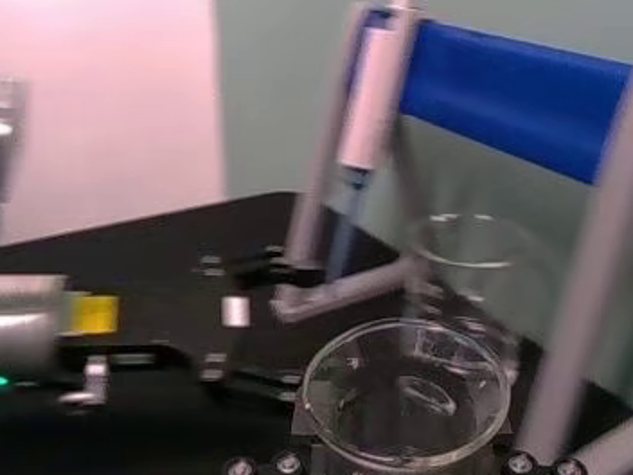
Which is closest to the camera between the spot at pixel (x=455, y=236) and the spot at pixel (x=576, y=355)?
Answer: the spot at pixel (x=576, y=355)
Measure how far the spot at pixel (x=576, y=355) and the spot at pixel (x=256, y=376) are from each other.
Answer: roughly 17.4 cm
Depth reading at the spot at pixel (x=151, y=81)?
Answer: roughly 109.3 cm
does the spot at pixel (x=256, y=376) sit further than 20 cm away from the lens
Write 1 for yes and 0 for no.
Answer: 1
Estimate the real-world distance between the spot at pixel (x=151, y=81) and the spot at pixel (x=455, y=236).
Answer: roughly 68.4 cm
